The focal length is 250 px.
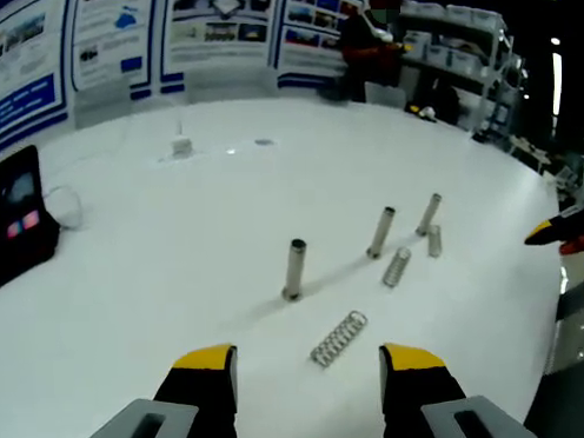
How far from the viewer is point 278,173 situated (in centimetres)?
38.7

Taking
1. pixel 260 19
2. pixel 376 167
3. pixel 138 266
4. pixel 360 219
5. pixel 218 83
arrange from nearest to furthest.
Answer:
pixel 138 266 → pixel 360 219 → pixel 376 167 → pixel 218 83 → pixel 260 19

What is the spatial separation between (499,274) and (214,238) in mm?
354

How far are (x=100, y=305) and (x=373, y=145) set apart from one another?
62.1 cm

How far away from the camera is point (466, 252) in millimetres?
269

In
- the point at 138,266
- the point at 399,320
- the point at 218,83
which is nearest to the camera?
the point at 399,320

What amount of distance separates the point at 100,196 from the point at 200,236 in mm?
209

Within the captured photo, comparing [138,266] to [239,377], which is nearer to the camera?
[239,377]

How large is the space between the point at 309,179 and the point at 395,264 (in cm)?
19.7

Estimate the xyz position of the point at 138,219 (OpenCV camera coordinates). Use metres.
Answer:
(-0.188, -0.001, 0.264)

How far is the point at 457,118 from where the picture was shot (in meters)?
1.811

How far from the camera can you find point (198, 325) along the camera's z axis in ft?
0.555

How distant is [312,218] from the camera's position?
0.974 feet

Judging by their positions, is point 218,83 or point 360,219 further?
point 218,83

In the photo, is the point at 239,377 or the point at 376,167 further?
the point at 376,167

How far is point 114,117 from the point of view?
1.298 metres

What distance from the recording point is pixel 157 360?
0.139 metres

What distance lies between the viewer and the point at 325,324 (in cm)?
18.2

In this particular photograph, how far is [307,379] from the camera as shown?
0.144m

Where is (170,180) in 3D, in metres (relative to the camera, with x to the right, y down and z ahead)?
(-0.185, -0.059, 0.346)

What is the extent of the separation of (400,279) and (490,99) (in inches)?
138.89

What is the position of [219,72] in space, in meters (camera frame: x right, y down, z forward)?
(-0.304, -0.608, 0.878)

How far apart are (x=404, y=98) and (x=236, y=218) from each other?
1.697 meters
